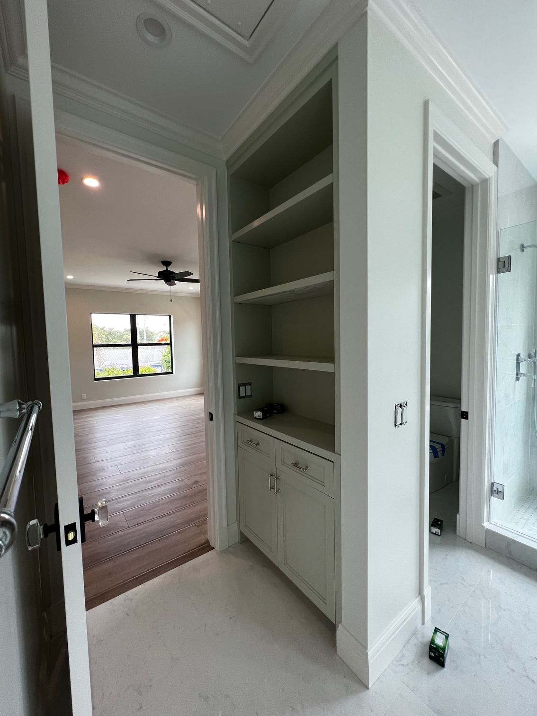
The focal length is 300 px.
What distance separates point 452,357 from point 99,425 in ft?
18.2

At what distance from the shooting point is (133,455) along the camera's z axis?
3875mm

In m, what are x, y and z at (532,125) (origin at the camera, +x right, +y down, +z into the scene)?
(1.55, -1.37, 1.76)

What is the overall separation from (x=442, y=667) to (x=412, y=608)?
20cm

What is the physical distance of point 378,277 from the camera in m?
1.15

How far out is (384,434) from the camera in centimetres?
122

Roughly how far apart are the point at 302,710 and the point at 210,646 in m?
0.47

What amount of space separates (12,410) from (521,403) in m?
2.99

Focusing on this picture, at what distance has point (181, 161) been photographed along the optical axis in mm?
1775

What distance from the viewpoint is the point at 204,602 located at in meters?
1.63

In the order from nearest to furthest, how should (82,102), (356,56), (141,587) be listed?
(356,56) < (82,102) < (141,587)

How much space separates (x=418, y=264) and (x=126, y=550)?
255 cm

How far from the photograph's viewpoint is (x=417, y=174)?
1.31 m

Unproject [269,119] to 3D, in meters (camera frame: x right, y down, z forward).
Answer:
(0.00, -1.23, 1.55)

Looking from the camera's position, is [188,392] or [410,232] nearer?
[410,232]

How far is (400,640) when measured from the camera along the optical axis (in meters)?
1.34

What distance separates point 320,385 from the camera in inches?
73.6

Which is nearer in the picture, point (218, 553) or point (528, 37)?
point (528, 37)

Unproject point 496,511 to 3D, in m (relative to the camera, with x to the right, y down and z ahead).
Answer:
(1.54, 1.04, 2.03)

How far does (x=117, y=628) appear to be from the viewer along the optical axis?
58.9 inches

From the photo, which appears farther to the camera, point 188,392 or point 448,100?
point 188,392

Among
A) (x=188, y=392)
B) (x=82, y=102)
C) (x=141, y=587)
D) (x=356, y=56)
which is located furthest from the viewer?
(x=188, y=392)

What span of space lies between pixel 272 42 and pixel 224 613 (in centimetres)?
266
